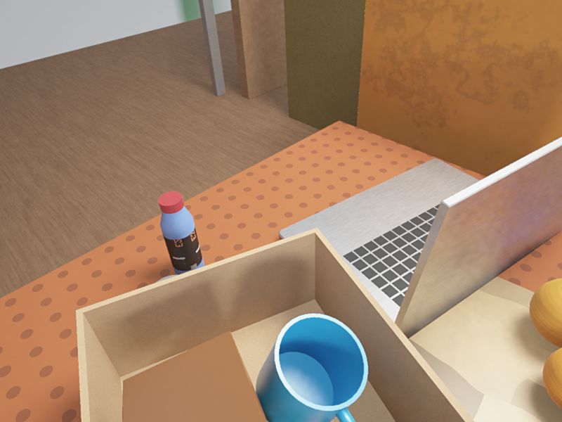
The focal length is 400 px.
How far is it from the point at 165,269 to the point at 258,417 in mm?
372

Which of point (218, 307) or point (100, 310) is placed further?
point (218, 307)

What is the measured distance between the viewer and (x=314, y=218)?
0.640 metres

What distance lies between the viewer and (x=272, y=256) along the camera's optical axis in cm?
44.5

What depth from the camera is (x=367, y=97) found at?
0.950 meters

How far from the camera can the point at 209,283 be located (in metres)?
0.428

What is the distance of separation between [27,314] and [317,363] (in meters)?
0.401

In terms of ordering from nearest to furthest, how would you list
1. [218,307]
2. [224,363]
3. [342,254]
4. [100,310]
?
[224,363]
[100,310]
[218,307]
[342,254]

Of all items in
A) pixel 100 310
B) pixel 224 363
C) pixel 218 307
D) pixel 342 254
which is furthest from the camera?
pixel 342 254

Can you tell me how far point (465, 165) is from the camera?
0.844 metres

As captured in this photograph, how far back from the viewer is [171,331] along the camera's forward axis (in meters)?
0.446

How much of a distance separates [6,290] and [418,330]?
65.20 inches

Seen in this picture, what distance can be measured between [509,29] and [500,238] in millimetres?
430

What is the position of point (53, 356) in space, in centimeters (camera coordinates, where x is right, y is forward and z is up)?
(-27.4, 48.4, -17.5)

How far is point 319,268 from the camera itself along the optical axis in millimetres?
475

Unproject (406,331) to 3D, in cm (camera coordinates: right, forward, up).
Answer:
(14.1, 45.0, -13.5)

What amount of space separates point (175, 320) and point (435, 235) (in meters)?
0.284

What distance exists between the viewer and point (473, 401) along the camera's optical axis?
41.5cm

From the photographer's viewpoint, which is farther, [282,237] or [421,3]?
[421,3]

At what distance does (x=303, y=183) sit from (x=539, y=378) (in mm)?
452

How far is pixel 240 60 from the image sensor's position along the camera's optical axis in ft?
9.005

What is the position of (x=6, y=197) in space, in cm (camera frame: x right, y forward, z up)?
(-141.3, 206.8, 6.7)

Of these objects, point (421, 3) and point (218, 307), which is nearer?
point (218, 307)
